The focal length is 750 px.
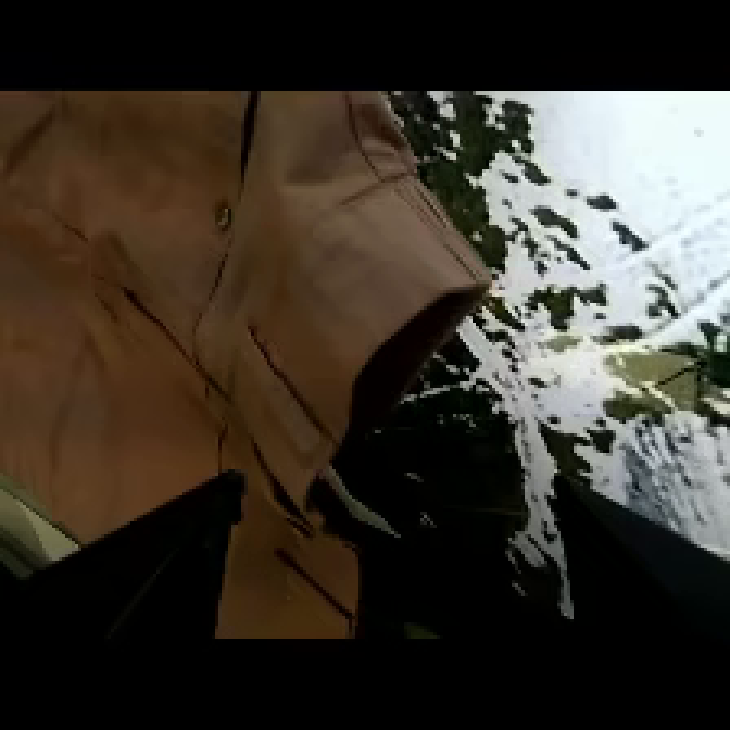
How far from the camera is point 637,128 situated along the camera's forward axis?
0.173 metres

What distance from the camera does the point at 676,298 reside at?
0.568ft

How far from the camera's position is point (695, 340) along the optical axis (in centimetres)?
17.2

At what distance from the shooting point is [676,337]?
0.175 m

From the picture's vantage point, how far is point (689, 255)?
170mm

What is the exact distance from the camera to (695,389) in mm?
174

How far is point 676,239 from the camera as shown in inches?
6.75
